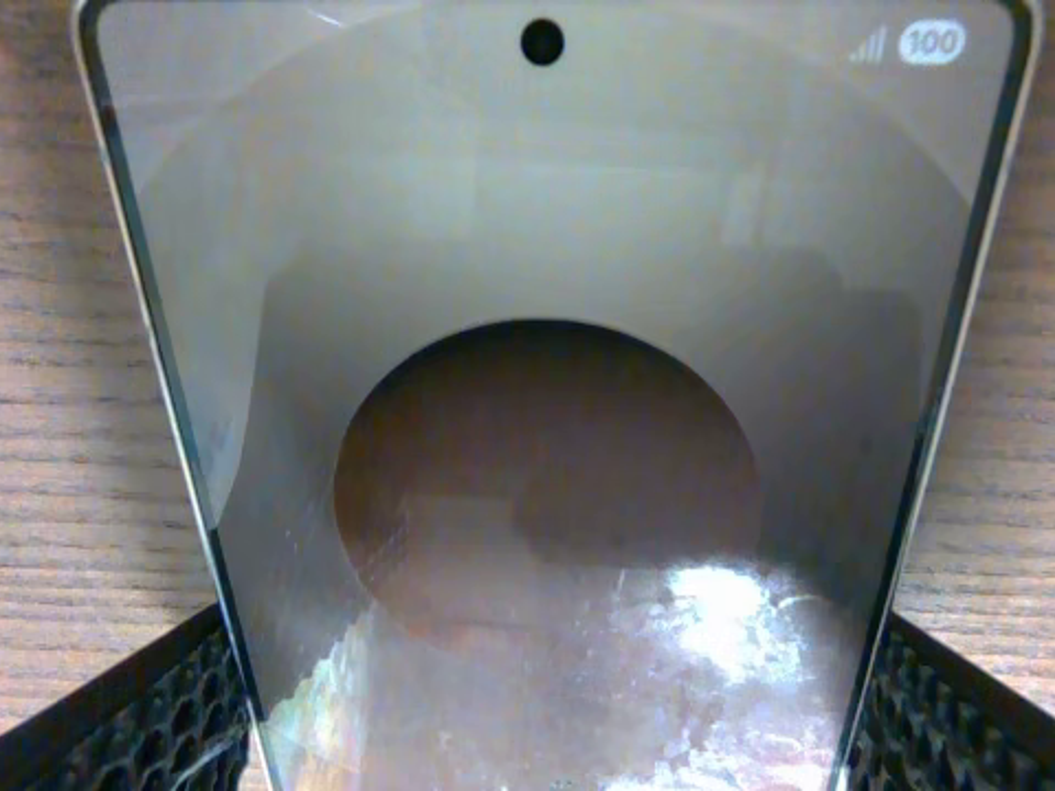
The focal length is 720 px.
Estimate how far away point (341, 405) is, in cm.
7.2
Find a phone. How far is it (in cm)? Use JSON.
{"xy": [557, 240], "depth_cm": 6.4}
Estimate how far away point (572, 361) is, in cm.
7.0
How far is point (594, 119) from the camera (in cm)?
6.0
